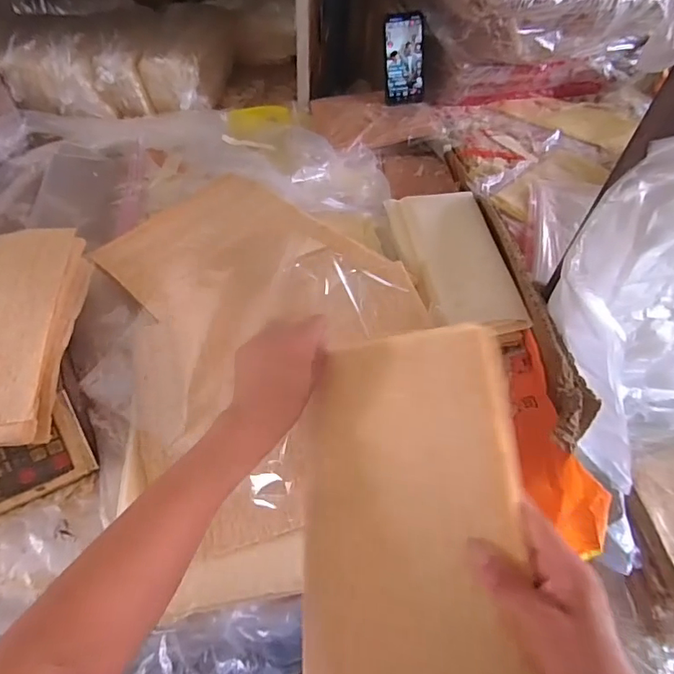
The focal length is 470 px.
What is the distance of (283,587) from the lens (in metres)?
0.46

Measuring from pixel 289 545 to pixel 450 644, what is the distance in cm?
18.5

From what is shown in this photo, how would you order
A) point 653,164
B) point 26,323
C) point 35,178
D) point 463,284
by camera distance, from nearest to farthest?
point 653,164, point 26,323, point 463,284, point 35,178

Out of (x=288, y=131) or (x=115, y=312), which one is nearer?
(x=115, y=312)

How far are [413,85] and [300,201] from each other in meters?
0.38

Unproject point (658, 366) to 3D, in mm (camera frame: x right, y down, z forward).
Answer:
(417, 34, 659)

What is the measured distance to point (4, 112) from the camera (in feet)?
2.71

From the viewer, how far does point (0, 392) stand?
0.44 m

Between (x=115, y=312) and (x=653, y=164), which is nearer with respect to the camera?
(x=653, y=164)

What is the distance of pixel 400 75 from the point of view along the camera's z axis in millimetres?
866

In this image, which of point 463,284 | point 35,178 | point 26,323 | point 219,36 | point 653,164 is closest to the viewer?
point 653,164

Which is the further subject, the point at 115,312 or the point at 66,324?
the point at 115,312

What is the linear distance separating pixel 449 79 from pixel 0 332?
2.776 ft

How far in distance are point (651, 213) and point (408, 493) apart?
29.9 centimetres

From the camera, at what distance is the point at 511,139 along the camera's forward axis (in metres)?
0.85

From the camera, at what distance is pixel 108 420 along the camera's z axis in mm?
545

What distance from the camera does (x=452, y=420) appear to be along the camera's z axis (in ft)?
1.26

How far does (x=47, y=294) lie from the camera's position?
500 millimetres

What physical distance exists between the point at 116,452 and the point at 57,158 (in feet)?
1.97

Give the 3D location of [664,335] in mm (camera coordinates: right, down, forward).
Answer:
(373, -6, 575)

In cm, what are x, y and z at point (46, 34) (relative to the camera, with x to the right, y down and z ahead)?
(-56.7, -59.1, 81.1)

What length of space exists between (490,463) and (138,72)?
0.94m

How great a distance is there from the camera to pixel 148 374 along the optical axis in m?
0.56
